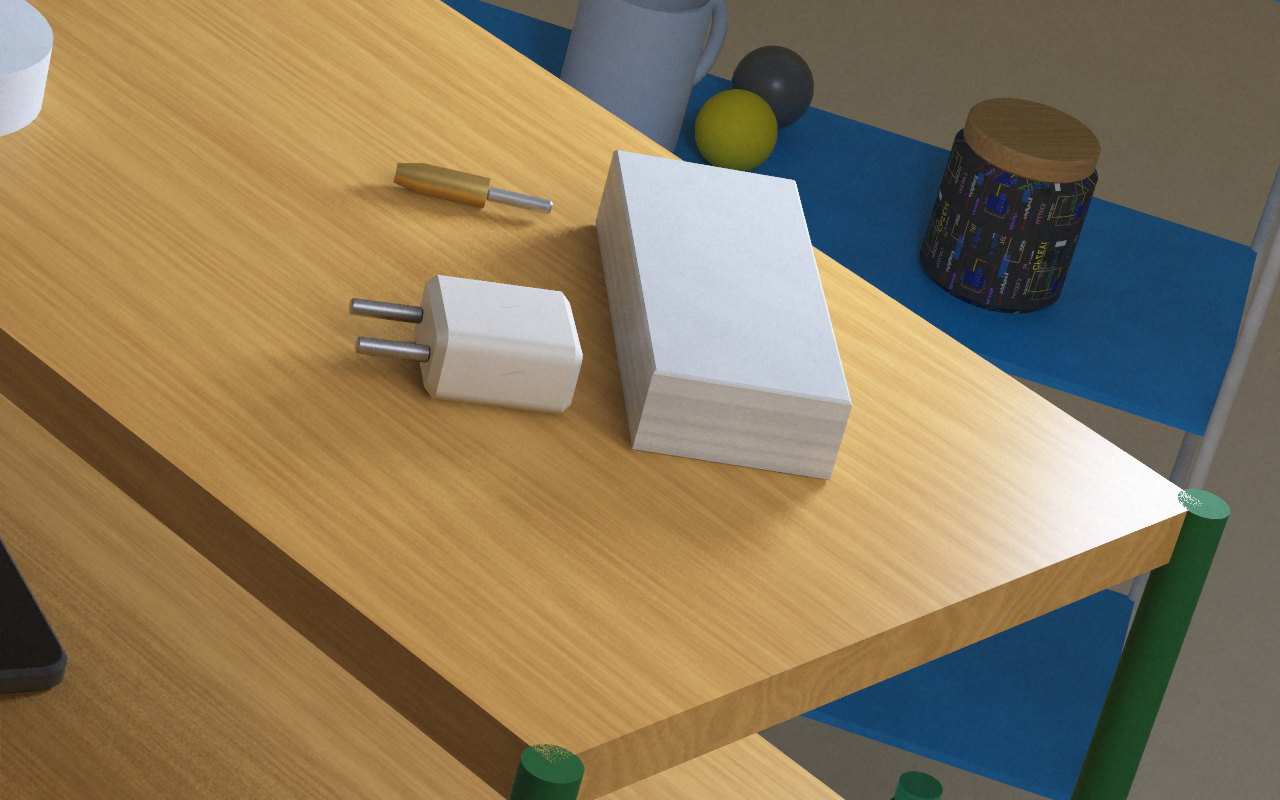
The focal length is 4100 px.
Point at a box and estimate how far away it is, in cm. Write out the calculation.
Pixel: (720, 317)
Opposite edges: (614, 332), (824, 298)
Span in pixels = √((824 - 614)² + (332 - 298)²) = 213 px
Physical span ≈ 5.6 cm
Distance from the camera = focal length × physical span / span in pixels = 4100 × 5.6 / 213 = 107.8 cm
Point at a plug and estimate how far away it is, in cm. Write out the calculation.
Pixel: (462, 187)
Opposite edges: (396, 172), (551, 207)
Span in pixels = √((551 - 396)² + (207 - 172)²) = 159 px
Physical span ≈ 4.3 cm
Distance from the camera = focal length × physical span / span in pixels = 4100 × 4.3 / 159 = 110.9 cm
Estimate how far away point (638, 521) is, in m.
0.995
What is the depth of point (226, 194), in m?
1.089
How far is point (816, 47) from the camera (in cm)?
405.1
